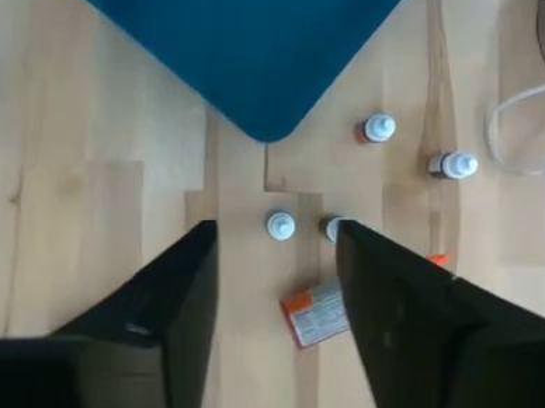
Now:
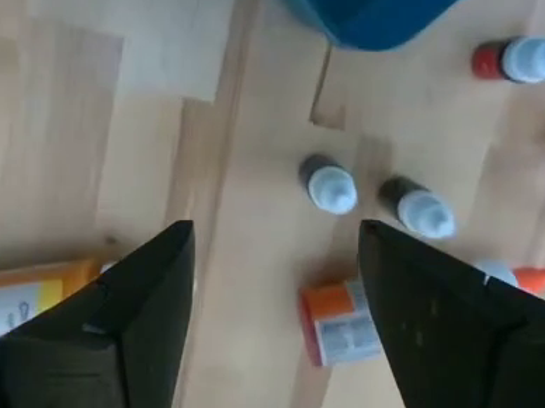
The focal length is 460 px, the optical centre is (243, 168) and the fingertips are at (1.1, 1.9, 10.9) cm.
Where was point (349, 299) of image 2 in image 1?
[310, 297]
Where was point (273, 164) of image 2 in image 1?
[248, 222]
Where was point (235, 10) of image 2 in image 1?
[206, 133]
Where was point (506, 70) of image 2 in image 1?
[368, 137]
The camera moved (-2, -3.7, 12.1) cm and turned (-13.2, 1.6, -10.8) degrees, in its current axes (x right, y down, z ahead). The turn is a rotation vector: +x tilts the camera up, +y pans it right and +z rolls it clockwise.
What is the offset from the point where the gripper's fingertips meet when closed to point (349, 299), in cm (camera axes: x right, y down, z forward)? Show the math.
Same point in image 1: (310, 297)
Lens distortion: small
Without the rotation = (310, 297) rotated by (13.2, -1.6, 10.8) degrees = (280, 197)
Shift in y = 197 - 299 = -102 px
Pixels from centre = 197 - 168 = 29 px
Depth = (focal length * move down - pixels from centre * move ahead) / shift = (460 * (-3.7) - 29 * 12.1) / (-102) = (-1702 - 350.9) / (-102) = -2052.9 / (-102) = 20.1 cm
Right of the camera = (x - centre x) * depth / focal length = (349 - 243) * 20.1 / 460 = 4.6 cm
Down from the camera = (y - centre y) * depth / focal length = (299 - 168) * 20.1 / 460 = 5.7 cm
Offset = (right, down, depth) - fingertips = (4.6, 5.7, 20.1) - (1.1, 1.9, 10.9) = (3.5, 3.8, 9.2) cm
Between the fingers? no
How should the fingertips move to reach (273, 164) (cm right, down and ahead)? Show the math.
Same point in image 1: (248, 222)
Lens distortion: small
Without the rotation = (248, 222) rotated by (13.2, -1.6, 10.8) degrees = (235, 115)
Shift in y = 115 - 164 = -49 px
Pixels from centre = 115 - 168 = -53 px
Depth = (focal length * move down - pixels from centre * move ahead) / shift = (460 * (-3.7) - (-53) * 12.1) / (-49) = (-1702 - (-641.3)) / (-49) = -1060.7 / (-49) = 21.6 cm
Right of the camera = (x - centre x) * depth / focal length = (273 - 243) * 21.6 / 460 = 1.4 cm
Down from the camera = (y - centre y) * depth / focal length = (164 - 168) * 21.6 / 460 = -0.2 cm
Offset = (right, down, depth) - fingertips = (1.4, -0.2, 21.6) - (1.1, 1.9, 10.9) = (0.3, -2.1, 10.7) cm
Between the fingers? no
